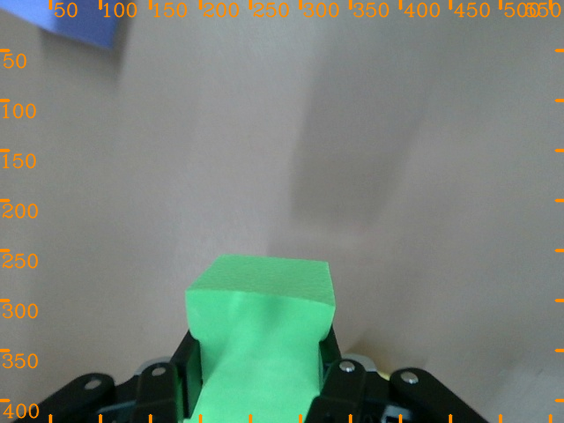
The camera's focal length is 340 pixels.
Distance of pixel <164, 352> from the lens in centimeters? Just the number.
32.0
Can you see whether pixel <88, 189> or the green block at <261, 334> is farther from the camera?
pixel <88, 189>
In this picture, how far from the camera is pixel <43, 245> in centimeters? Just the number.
29.9
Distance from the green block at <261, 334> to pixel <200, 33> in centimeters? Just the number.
21.2
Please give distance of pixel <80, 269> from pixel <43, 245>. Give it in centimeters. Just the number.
3.8
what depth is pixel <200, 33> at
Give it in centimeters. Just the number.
24.1
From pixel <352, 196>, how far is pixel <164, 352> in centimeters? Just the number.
22.6
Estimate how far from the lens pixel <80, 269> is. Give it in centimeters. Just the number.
30.2
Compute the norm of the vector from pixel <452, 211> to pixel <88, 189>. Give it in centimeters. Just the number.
29.4
